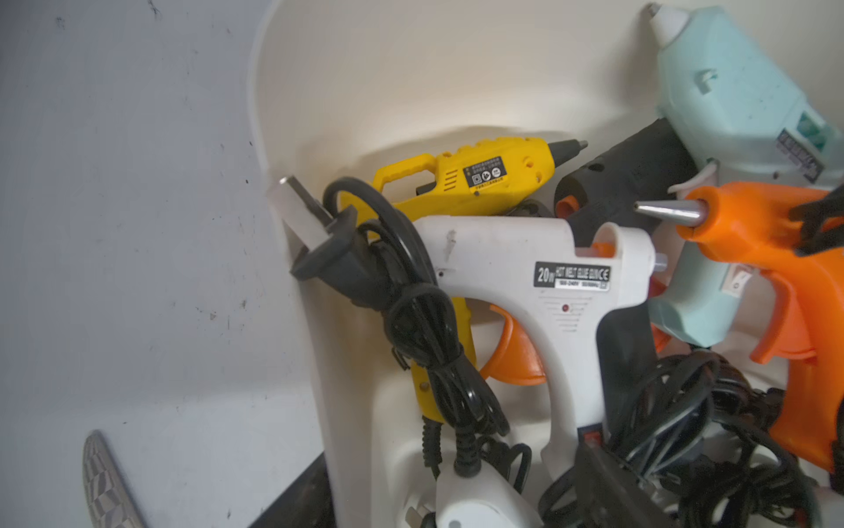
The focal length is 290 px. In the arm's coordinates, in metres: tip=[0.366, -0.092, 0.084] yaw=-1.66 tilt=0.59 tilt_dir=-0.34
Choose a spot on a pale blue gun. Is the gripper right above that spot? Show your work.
Pale blue gun: at (739, 115)
Spot straight below the gripper: (417, 388)
Gap right in the image ≈ 0.113 m
Gap up in the image ≈ 0.106 m
Image right, in the arm's axes = (cos(yaw), sin(yaw)) = (cos(-1.66), sin(-1.66)) = (-0.089, -0.996)
Image up, in the arm's axes = (-sin(yaw), cos(yaw)) = (0.996, -0.089)
Move = gap right × image right + gap up × image up = 0.113 × (-0.089, -0.996) + 0.106 × (0.996, -0.089) = (0.096, -0.122) m
Target = tip + move = (0.366, -0.092) + (0.096, -0.122) = (0.462, -0.214) m
Distance to move = √(0.096² + (-0.122)²) = 0.155 m
Lined up (within 0.02 m)? 0.155 ≥ 0.02, so no
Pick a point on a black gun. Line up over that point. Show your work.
Black gun: at (629, 183)
Spot straight below the gripper: (417, 388)
Gap right in the image ≈ 0.079 m
Gap up in the image ≈ 0.086 m
Image right, in the arm's axes = (cos(yaw), sin(yaw)) = (cos(-1.66), sin(-1.66)) = (-0.089, -0.996)
Image up, in the arm's axes = (-sin(yaw), cos(yaw)) = (0.996, -0.089)
Move = gap right × image right + gap up × image up = 0.079 × (-0.089, -0.996) + 0.086 × (0.996, -0.089) = (0.079, -0.086) m
Target = tip + move = (0.366, -0.092) + (0.079, -0.086) = (0.445, -0.178) m
Distance to move = √(0.079² + (-0.086)²) = 0.117 m
Lined up already (within 0.02 m)? 0.117 ≥ 0.02, so no
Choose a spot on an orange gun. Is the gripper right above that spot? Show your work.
Orange gun: at (776, 256)
Spot straight below the gripper: (417, 388)
Gap right in the image ≈ 0.103 m
Gap up in the image ≈ 0.054 m
Image right, in the arm's axes = (cos(yaw), sin(yaw)) = (cos(-1.66), sin(-1.66)) = (-0.089, -0.996)
Image up, in the arm's axes = (-sin(yaw), cos(yaw)) = (0.996, -0.089)
Move = gap right × image right + gap up × image up = 0.103 × (-0.089, -0.996) + 0.054 × (0.996, -0.089) = (0.045, -0.107) m
Target = tip + move = (0.366, -0.092) + (0.045, -0.107) = (0.411, -0.199) m
Distance to move = √(0.045² + (-0.107)²) = 0.116 m
Lined up (within 0.02 m)? 0.116 ≥ 0.02, so no
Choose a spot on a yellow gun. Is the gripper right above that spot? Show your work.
Yellow gun: at (480, 179)
Spot straight below the gripper: (417, 388)
Gap right in the image ≈ 0.020 m
Gap up in the image ≈ 0.088 m
Image right, in the arm's axes = (cos(yaw), sin(yaw)) = (cos(-1.66), sin(-1.66)) = (-0.089, -0.996)
Image up, in the arm's axes = (-sin(yaw), cos(yaw)) = (0.996, -0.089)
Move = gap right × image right + gap up × image up = 0.020 × (-0.089, -0.996) + 0.088 × (0.996, -0.089) = (0.086, -0.028) m
Target = tip + move = (0.366, -0.092) + (0.086, -0.028) = (0.452, -0.120) m
Distance to move = √(0.086² + (-0.028)²) = 0.090 m
Lined up (within 0.02 m)? 0.090 ≥ 0.02, so no
